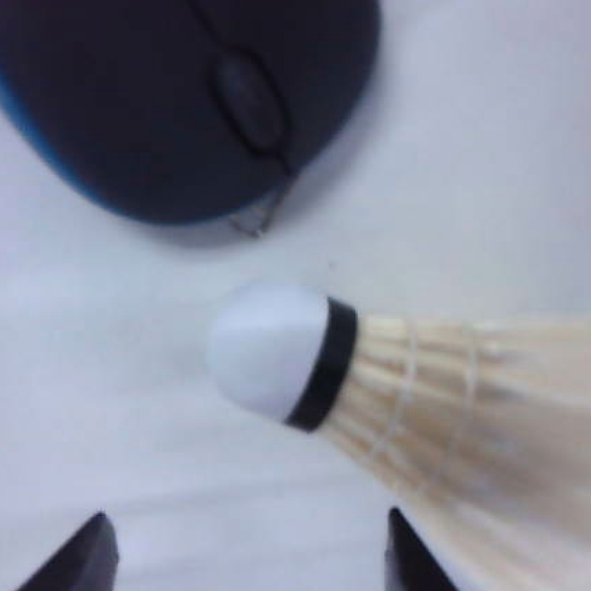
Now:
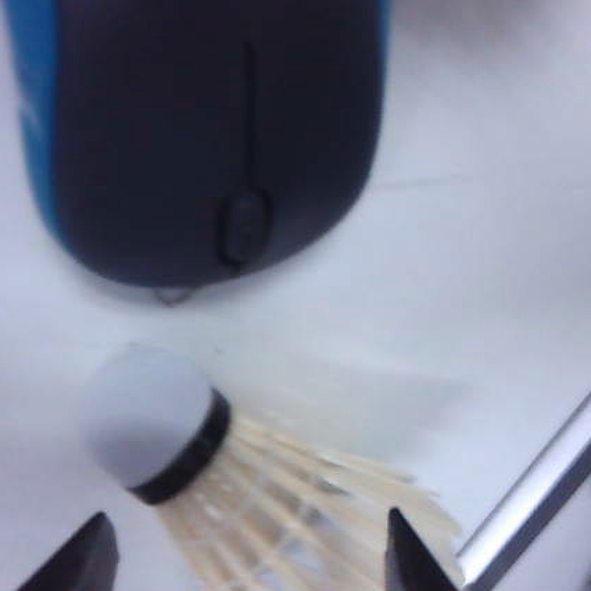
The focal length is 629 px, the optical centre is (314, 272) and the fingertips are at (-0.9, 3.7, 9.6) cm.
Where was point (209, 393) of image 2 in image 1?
[326, 304]
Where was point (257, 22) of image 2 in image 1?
out of view
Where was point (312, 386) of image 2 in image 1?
[447, 267]
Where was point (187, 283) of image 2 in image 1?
[250, 201]
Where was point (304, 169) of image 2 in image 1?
[284, 10]
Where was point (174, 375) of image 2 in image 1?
[282, 300]
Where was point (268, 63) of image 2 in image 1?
out of view
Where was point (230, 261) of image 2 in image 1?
[263, 150]
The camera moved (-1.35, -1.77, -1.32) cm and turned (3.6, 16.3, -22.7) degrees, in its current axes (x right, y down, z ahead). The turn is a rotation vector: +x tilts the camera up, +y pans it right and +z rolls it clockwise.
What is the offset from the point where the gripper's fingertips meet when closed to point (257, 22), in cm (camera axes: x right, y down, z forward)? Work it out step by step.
Same point in image 1: out of view, so can't triangulate
Depth ≈ 7.9 cm
Right of the camera = (x − centre x) × depth / focal length = (257 − 314) × 7.9 / 629 = -0.7 cm
Down from the camera = (y − centre y) × depth / focal length = (22 − 272) × 7.9 / 629 = -3.1 cm
Offset = (right, down, depth) − fingertips = (-0.7, -3.1, 7.9) − (-0.9, 3.7, 9.6) = (0.2, -6.8, -1.7) cm
Is that point where the fingertips would close? no
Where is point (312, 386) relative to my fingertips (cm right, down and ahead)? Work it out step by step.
Same point in image 1: (447, 267)
Lens distortion: small
With the camera's turn undone = (447, 267) rotated by (-3.6, -16.3, 22.7) degrees = (255, 322)
Shift in y = 322 − 386 = -64 px
Pixels from centre = 322 − 272 = 50 px
Depth = (focal length × move down − pixels from centre × move ahead) / shift = (629 × (-1.77) − 50 × (-1.32)) / (-64) = (-1113.33 − (-66)) / (-64) = -1047.33 / (-64) = 16.4 cm
Right of the camera = (x − centre x) × depth / focal length = (312 − 314) × 16.4 / 629 = -0.1 cm
Down from the camera = (y − centre y) × depth / focal length = (386 − 272) × 16.4 / 629 = 3.0 cm
Offset = (right, down, depth) − fingertips = (-0.1, 3.0, 16.4) − (-0.9, 3.7, 9.6) = (0.8, -0.7, 6.8) cm
Is that point where the fingertips would close? no
